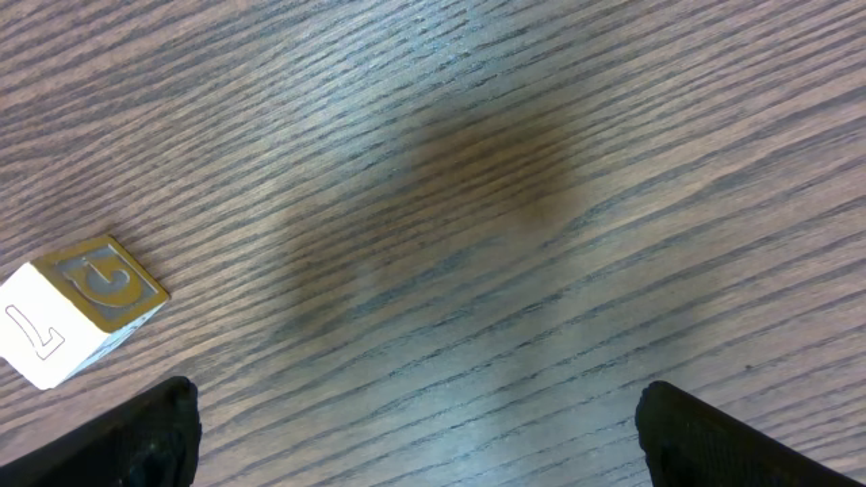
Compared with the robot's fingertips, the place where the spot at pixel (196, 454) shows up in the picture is lower.
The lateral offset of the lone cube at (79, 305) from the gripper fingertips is 9.8 cm left.
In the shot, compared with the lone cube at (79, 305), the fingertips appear lower.
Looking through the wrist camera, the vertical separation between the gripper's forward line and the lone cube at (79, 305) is 0.4 cm up.
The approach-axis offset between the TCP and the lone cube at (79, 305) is 3.1 cm.
